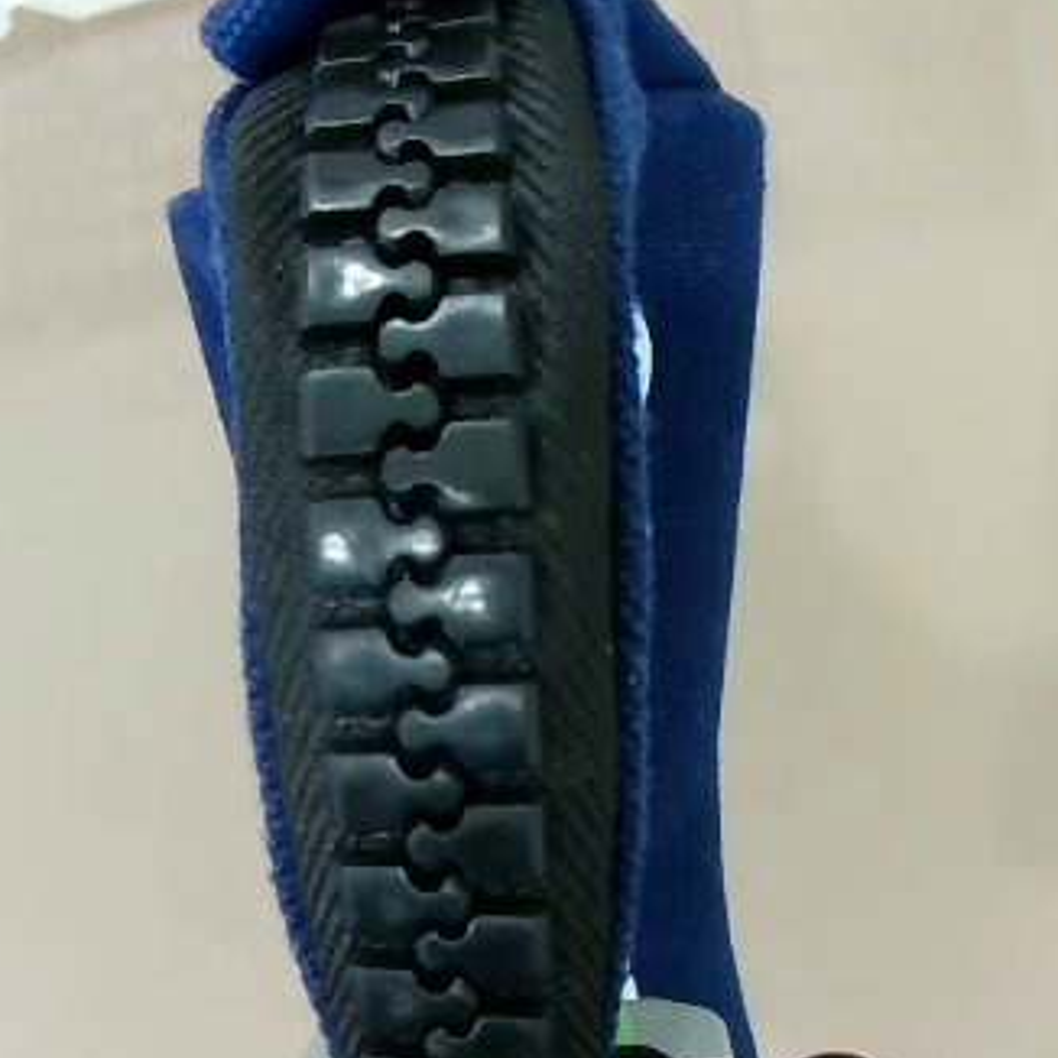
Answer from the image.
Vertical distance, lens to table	34 centimeters.
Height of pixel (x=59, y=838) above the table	0 centimeters.
